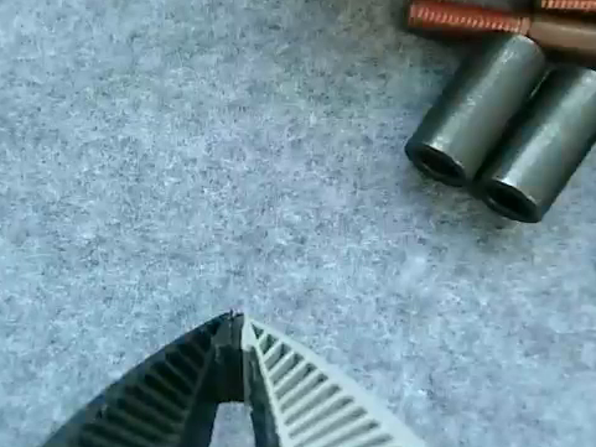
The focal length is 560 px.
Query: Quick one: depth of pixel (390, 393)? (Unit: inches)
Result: 5.2 inches
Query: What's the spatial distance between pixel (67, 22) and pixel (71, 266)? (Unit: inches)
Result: 2.6 inches
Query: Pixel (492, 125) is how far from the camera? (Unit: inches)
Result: 5.0 inches
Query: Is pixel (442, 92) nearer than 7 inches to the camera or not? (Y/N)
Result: Y
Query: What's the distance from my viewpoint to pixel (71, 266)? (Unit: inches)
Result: 5.4 inches
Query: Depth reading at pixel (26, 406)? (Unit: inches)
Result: 5.1 inches
